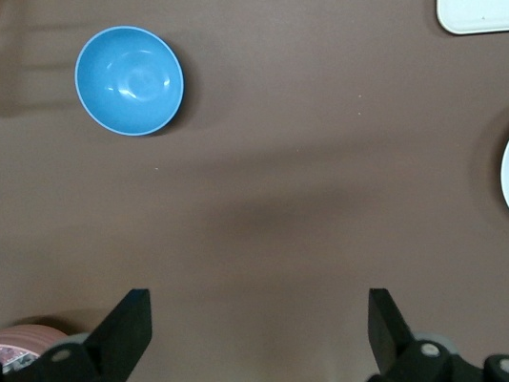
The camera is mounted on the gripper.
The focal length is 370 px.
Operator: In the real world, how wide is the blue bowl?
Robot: ~13.2 centimeters
